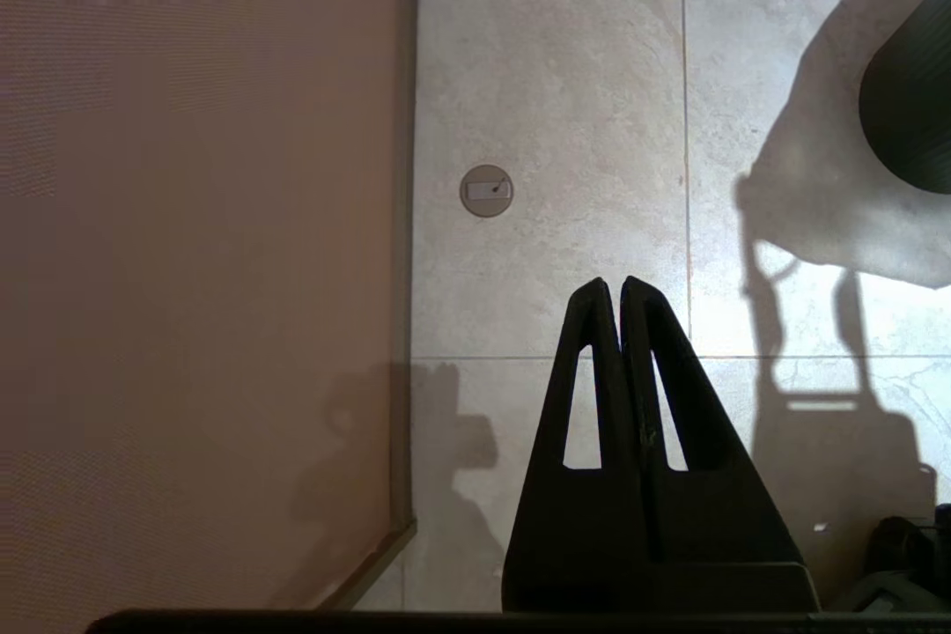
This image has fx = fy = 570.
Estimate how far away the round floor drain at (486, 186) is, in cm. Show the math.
True size ≈ 5.8 cm
Opposite edges: (486, 165), (486, 217)
Apparent size = 217 - 165 = 52 px
Distance from the camera = focal length · true size / apparent size = 570 · 5.8 / 52 = 63.6 cm
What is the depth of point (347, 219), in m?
0.47
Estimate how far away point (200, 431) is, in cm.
30.6
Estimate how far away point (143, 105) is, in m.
0.26
